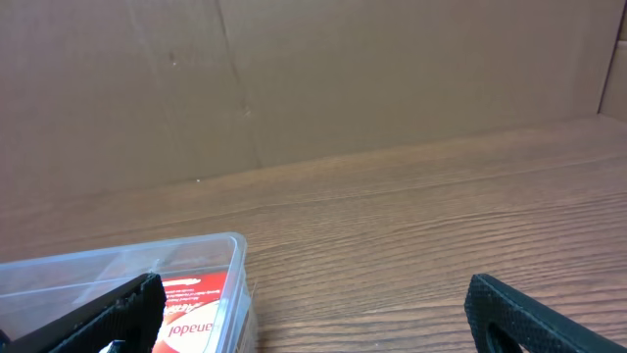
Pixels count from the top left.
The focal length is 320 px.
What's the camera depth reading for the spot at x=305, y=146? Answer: approx. 62.3 cm
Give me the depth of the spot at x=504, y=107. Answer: approx. 59.5 cm
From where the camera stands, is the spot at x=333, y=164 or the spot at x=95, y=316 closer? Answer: the spot at x=95, y=316
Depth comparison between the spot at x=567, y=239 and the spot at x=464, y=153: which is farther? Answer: the spot at x=464, y=153
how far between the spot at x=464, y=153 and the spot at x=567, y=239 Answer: approx. 24.2 cm
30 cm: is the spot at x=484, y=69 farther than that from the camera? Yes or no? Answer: yes
